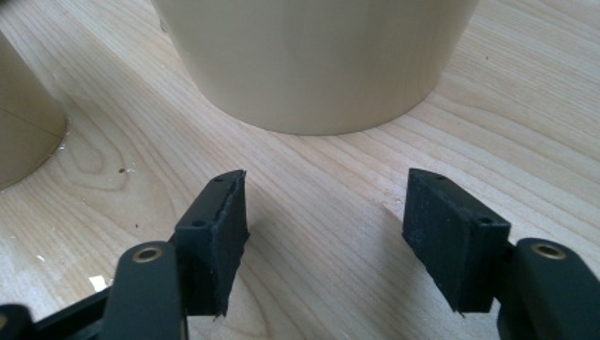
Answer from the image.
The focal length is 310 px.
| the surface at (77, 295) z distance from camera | 9.7cm |
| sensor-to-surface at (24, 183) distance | 11.9cm |
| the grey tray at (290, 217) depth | No grey tray in view |
